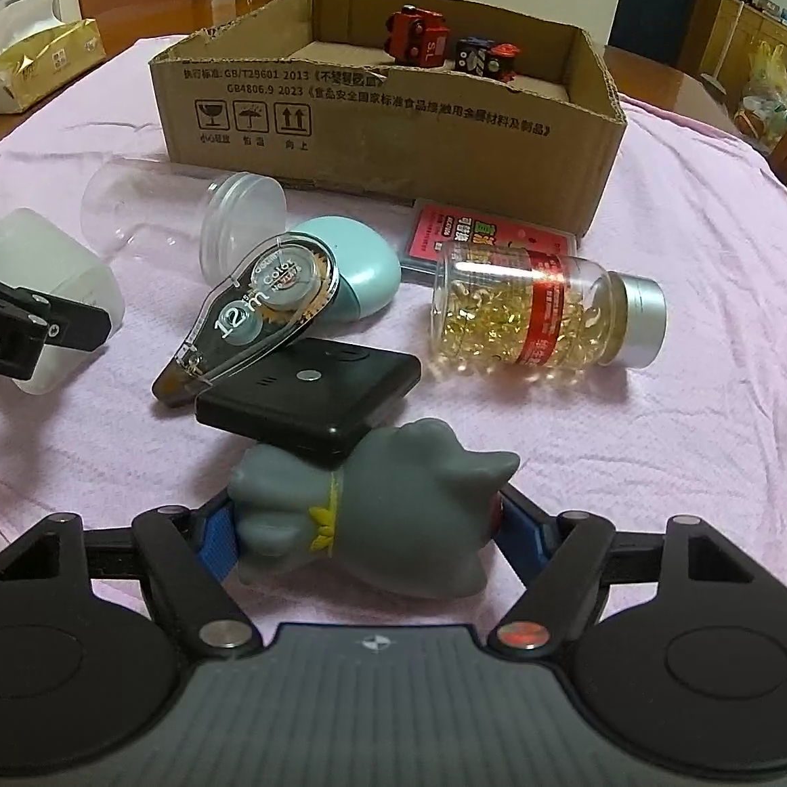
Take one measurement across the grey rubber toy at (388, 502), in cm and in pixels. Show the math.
True span ≈ 6.3 cm
Edge pixels: (231, 477), (494, 519)
Span in pixels = √((494 − 231)² + (519 − 477)²) = 266 px
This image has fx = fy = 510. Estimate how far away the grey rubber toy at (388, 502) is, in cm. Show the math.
Distance = focal length × true span ÷ span in pixels = 510 × 6.3 ÷ 266 = 12.1 cm
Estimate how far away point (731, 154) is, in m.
0.36
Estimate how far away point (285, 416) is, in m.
0.12
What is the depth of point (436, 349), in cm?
19.5
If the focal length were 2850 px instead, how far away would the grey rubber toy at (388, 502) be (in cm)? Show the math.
Distance = focal length × true span ÷ span in pixels = 2850 × 6.3 ÷ 266 = 67.5 cm
